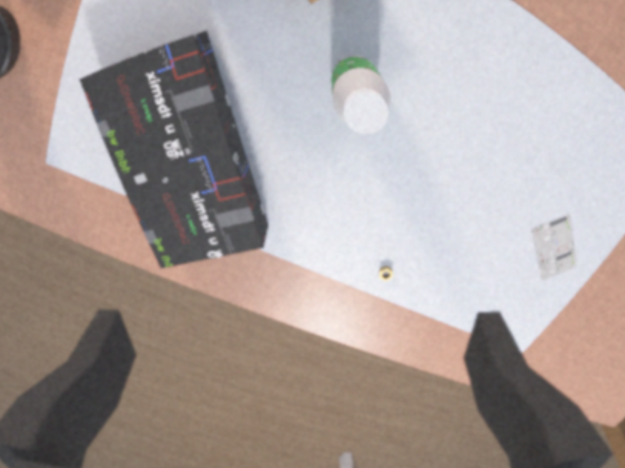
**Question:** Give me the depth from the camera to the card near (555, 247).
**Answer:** about 0.508 meters

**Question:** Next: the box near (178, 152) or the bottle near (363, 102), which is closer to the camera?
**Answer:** the bottle

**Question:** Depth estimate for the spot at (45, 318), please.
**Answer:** about 1.598 meters

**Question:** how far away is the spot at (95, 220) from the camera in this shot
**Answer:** about 0.508 meters

